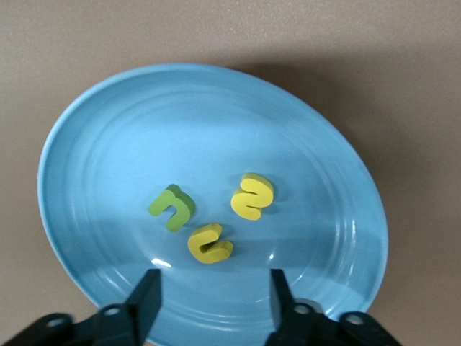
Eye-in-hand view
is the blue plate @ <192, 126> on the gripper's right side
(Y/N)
N.

